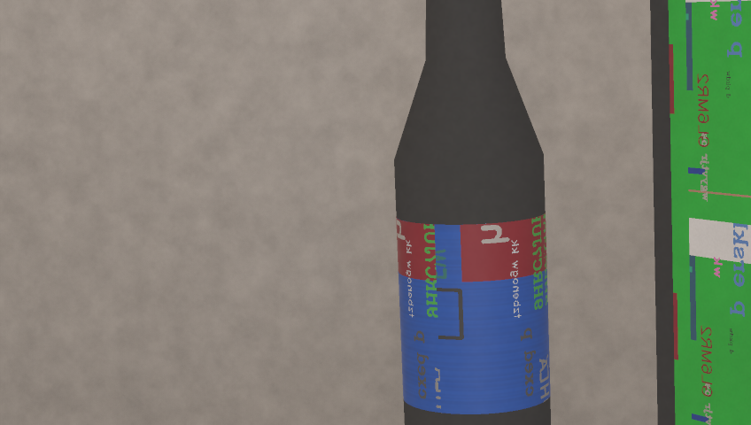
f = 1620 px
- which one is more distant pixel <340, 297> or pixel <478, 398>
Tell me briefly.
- Pixel <340, 297> is further.
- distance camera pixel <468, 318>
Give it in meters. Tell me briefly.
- The depth is 0.63 metres.
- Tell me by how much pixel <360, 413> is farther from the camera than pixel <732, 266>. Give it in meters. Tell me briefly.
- By about 2.48 metres.
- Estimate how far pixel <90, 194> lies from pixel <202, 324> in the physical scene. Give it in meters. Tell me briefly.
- Around 0.32 metres.
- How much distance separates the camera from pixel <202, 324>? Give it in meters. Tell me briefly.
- 3.04 metres or so.
